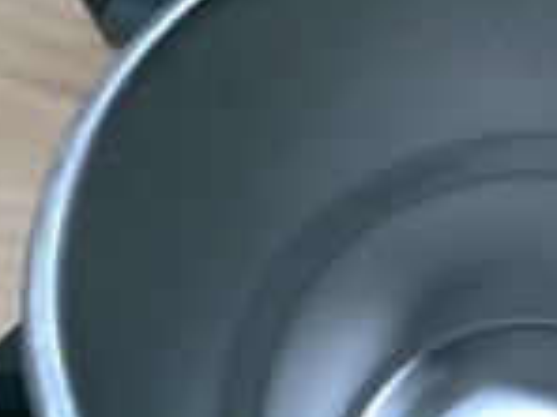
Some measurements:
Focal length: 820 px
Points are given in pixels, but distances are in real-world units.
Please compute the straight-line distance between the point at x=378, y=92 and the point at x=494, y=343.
About 0.048 metres

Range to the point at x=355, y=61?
About 0.083 metres

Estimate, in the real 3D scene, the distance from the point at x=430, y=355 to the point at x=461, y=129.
About 0.041 metres

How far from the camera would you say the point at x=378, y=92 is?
About 0.085 metres

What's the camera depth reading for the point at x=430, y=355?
About 0.117 metres

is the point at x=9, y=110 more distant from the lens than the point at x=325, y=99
Yes

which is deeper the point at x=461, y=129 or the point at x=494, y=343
The point at x=494, y=343

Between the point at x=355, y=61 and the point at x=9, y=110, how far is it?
About 0.229 metres

